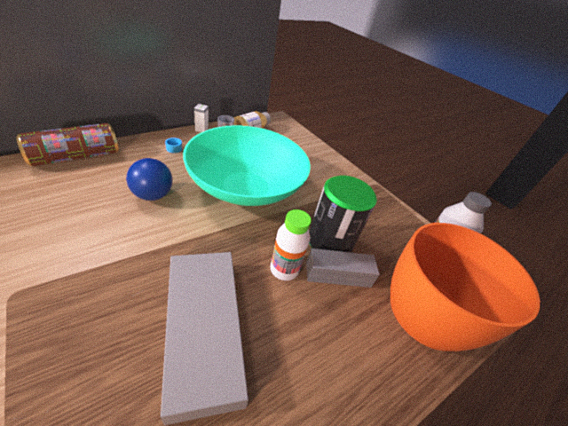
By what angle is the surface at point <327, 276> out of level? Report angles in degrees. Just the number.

90

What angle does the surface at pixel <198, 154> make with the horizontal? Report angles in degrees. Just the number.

52

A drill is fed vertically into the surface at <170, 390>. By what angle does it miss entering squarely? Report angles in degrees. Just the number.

0

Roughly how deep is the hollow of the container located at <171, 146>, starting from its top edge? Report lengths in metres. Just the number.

0.012

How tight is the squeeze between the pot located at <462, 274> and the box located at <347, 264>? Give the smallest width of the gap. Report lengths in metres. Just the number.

0.017

